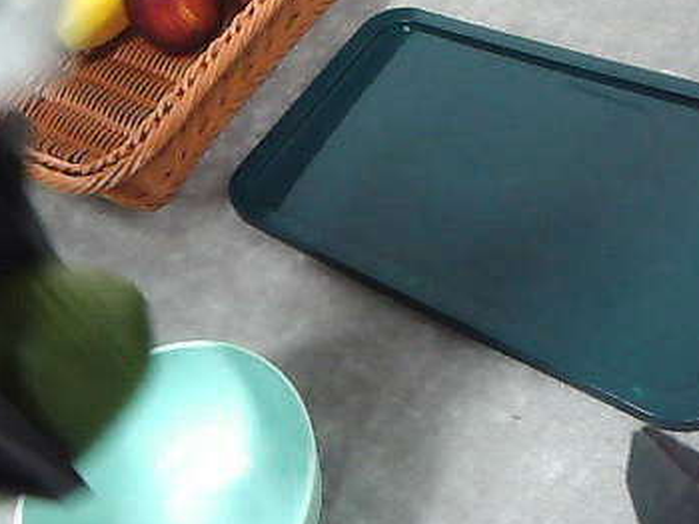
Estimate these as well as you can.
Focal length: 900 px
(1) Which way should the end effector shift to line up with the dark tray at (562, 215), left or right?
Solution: right
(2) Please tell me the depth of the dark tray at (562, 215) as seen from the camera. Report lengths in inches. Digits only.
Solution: 16.2
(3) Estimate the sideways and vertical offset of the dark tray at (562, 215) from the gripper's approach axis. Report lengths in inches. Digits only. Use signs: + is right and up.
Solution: (4.7, -2.6)
